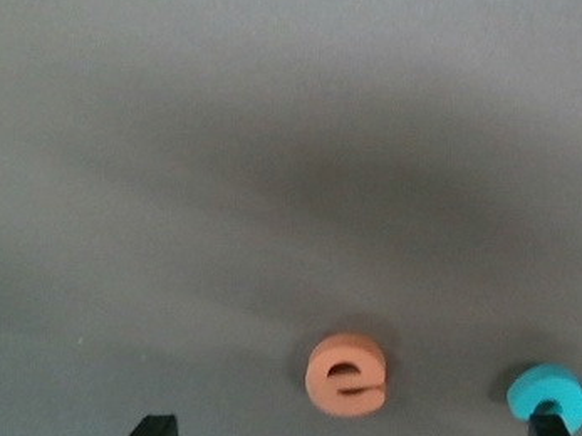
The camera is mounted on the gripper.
- Along the viewing direction, how far away is pixel (435,190)? Report lengths in cm.
- about 18.8 centimetres
- Pixel (579,5) or pixel (353,411), which one's closer?
- pixel (579,5)
- Is pixel (166,282) less than 50 centimetres out from the lens? True or false?
- true
- How far from the camera would you say pixel (51,232) is? Report lengths in cm.
- about 20.6 centimetres
- In this picture, how far from the camera is pixel (421,381)? Report lengths in cm.
- about 21.0 centimetres
